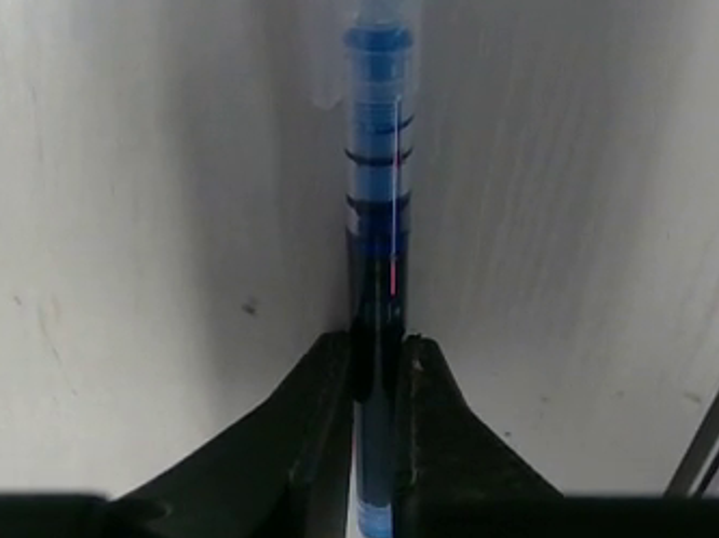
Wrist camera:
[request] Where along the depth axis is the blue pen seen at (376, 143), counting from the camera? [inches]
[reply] about 4.8 in
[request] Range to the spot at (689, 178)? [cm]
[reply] about 14.1 cm
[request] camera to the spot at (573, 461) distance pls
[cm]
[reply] about 18.4 cm
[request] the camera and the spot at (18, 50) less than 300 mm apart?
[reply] yes
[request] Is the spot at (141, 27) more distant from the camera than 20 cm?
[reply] no
